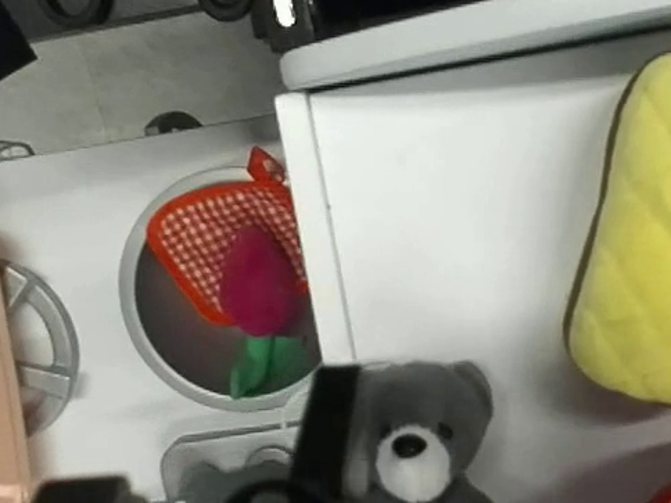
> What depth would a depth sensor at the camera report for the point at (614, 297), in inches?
9.3 inches.
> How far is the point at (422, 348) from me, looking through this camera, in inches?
11.3 inches.
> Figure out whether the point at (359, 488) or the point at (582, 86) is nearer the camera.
The point at (359, 488).
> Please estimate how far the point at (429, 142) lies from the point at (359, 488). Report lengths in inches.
6.5 inches.
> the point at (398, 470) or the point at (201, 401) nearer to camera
The point at (398, 470).
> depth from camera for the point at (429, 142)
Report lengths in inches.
11.1 inches.
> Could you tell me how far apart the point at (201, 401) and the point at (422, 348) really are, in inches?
17.2 inches.
